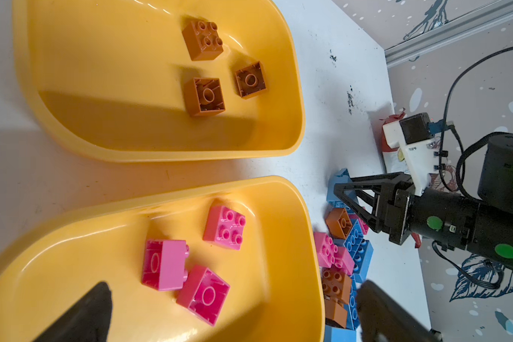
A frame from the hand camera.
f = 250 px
if the gripper shifts left, is it moving toward the small brown lego @ (203, 42)?
yes
In this shot, which object is farther from the gripper's fingertips, the pink lego @ (165, 253) or the studded pink cube @ (225, 222)?
studded pink cube
In the image, going from the small brown lego @ (203, 42) to the studded pink cube @ (225, 222), is the direction up or down?
down
